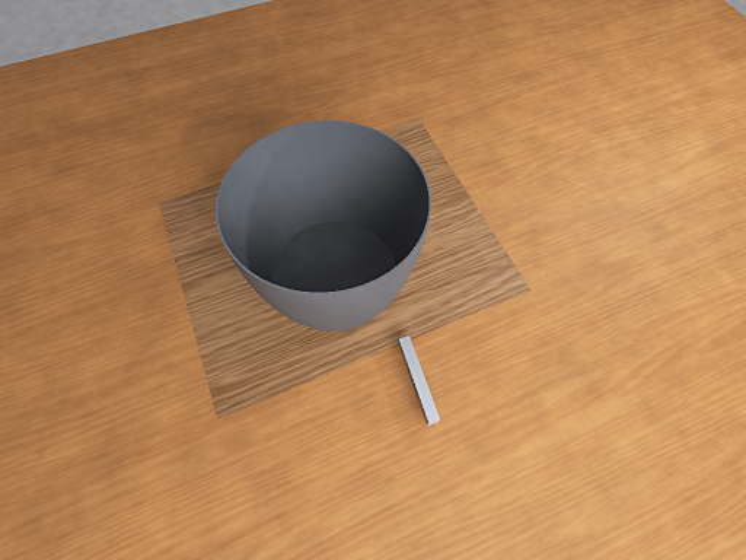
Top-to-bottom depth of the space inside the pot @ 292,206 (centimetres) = 16
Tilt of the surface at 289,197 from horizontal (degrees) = 78
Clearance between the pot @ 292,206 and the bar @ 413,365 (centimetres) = 4
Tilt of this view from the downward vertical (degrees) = 28
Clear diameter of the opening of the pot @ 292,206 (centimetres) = 21
